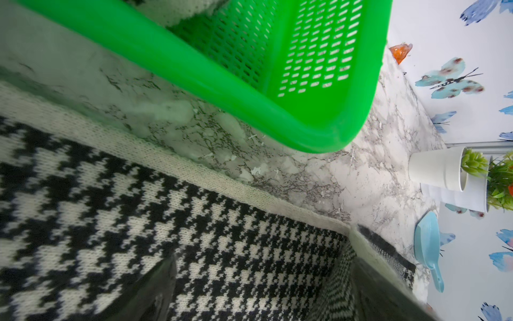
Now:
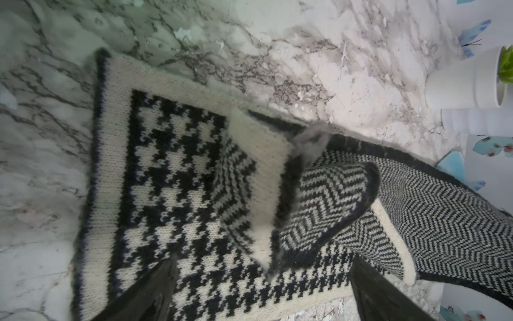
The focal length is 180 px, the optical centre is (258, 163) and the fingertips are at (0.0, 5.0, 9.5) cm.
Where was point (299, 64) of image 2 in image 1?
[323, 171]
